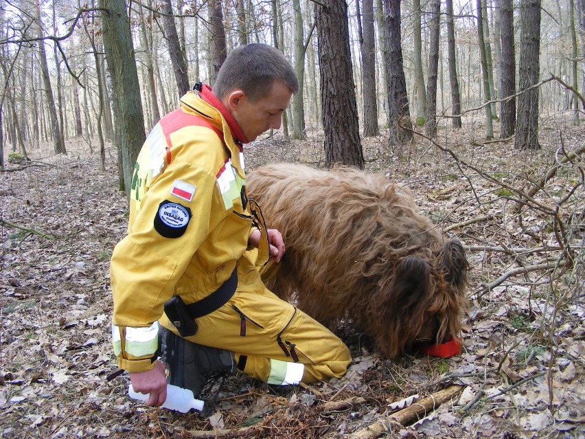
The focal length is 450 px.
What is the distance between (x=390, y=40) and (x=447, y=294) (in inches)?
355

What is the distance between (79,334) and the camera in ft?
14.0

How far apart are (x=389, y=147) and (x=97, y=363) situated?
765cm

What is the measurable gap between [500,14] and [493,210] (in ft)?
32.5

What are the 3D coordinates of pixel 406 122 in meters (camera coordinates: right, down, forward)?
(0.89, -0.76, 3.57)

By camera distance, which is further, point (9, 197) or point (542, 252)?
point (9, 197)

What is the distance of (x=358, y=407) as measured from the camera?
9.61 ft

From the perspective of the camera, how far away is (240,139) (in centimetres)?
285

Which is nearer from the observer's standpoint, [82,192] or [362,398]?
[362,398]

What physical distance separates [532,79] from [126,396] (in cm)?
945

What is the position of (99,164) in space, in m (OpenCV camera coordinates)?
(-6.93, -1.97, 16.28)

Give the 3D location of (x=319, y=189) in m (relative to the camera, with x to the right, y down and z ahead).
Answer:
(0.22, -0.24, 3.67)

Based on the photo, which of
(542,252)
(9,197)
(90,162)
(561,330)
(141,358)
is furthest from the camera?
(90,162)

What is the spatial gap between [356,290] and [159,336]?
142 cm

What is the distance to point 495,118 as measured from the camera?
1905 centimetres

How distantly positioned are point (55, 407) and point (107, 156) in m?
17.1

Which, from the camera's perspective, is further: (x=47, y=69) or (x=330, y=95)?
(x=47, y=69)

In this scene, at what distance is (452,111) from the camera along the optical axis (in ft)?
49.4

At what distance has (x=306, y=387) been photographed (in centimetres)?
320

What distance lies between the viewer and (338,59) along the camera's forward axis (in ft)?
20.9

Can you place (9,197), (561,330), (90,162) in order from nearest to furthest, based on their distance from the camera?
(561,330) < (9,197) < (90,162)

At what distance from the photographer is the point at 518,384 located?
244 centimetres

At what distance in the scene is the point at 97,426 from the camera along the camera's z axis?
3.04 m
